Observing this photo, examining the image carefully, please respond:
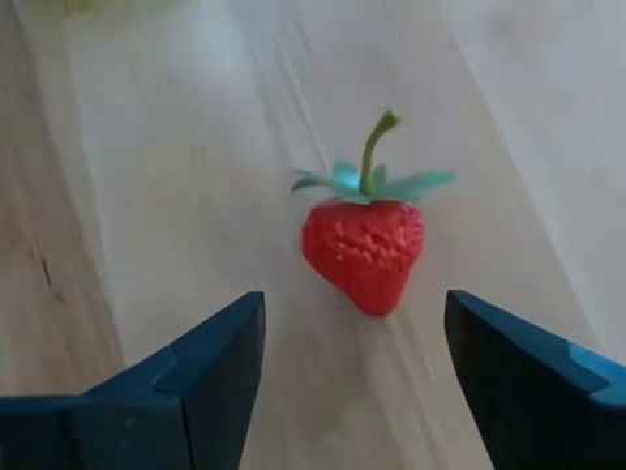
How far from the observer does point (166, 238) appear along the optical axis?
13.7 cm

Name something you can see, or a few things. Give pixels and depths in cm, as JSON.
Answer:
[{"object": "tiny red strawberry", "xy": [364, 248], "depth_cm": 10.6}]

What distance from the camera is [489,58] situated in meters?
0.14

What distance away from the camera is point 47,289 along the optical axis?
13.6cm

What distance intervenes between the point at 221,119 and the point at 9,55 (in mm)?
90

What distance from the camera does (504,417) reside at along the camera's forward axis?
0.08 metres

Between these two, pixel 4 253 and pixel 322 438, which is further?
pixel 4 253

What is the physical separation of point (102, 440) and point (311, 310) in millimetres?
90

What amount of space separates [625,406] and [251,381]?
66 mm

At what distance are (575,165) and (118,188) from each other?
0.15 metres

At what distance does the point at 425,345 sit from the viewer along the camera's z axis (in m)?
0.12

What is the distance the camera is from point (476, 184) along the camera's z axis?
5.10 inches

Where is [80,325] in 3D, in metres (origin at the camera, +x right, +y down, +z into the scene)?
(-0.073, 0.028, 0.132)

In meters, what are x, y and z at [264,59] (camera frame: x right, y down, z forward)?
(-0.018, -0.063, 0.152)

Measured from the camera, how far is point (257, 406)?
0.12m

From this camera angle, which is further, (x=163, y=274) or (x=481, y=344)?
(x=163, y=274)

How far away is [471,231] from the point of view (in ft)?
0.41
